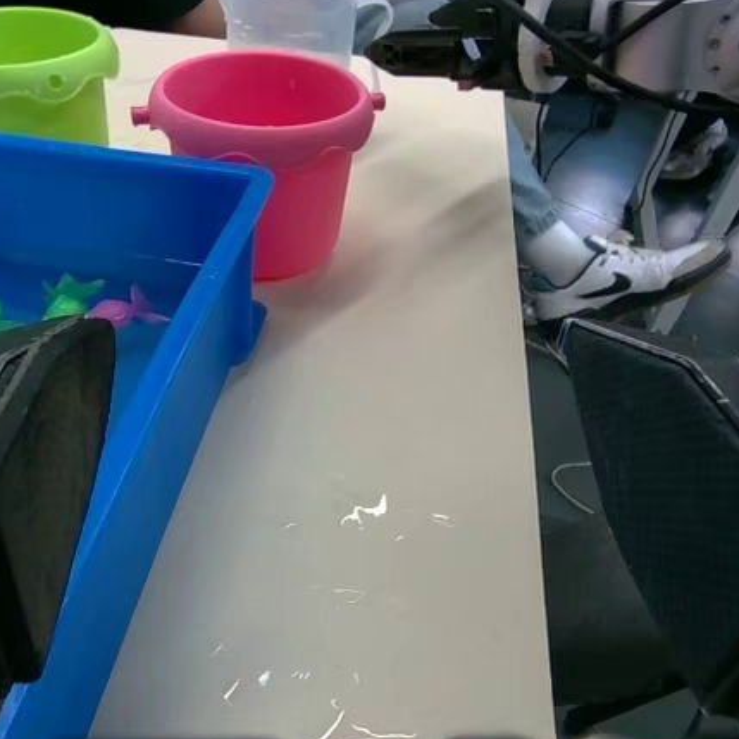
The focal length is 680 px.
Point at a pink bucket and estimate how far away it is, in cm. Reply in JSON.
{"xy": [297, 109], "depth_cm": 37.7}
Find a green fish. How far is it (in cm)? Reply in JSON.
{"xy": [71, 288], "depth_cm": 33.3}
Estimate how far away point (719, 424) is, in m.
0.065
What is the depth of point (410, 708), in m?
0.205
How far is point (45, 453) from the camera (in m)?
0.069
